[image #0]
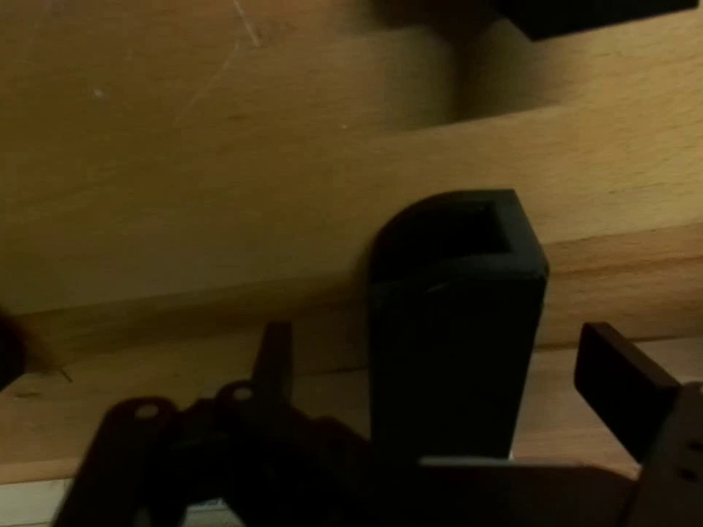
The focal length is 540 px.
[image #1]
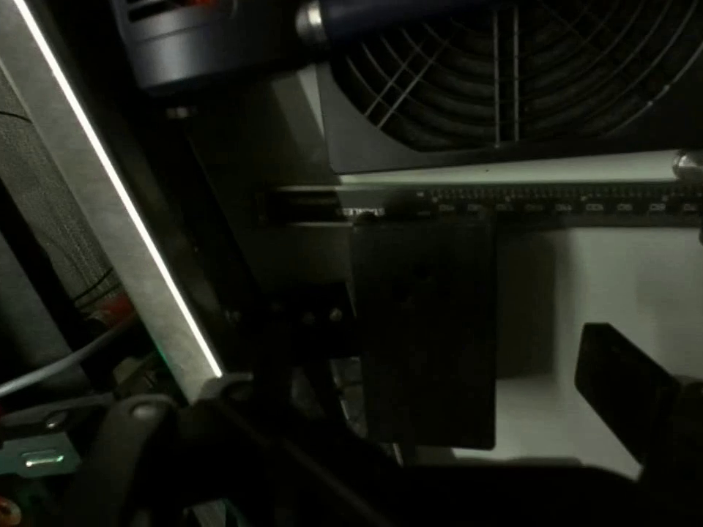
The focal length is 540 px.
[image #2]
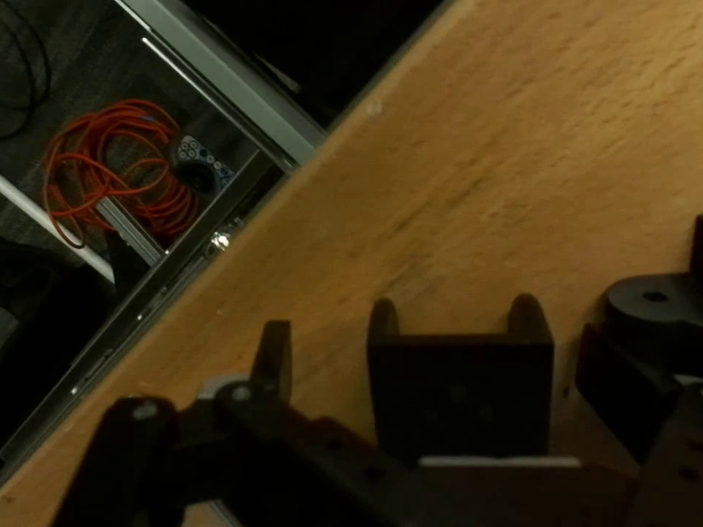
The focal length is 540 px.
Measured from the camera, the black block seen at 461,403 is 145 mm away.
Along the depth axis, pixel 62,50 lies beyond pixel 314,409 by 922 mm.
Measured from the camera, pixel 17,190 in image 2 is 1280 mm away.
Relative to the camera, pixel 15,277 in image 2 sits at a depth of 1354 mm.
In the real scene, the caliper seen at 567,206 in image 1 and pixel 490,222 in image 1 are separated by 51 mm, point to point.
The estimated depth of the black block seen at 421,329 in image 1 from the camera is 175 mm.
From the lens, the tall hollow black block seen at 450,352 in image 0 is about 160 mm away.
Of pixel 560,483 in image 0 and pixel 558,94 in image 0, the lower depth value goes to pixel 560,483 in image 0.
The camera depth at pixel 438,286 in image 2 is 172 mm.
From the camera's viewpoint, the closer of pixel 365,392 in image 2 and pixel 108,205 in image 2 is pixel 365,392 in image 2.
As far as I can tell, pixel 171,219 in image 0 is 173 mm from the camera.
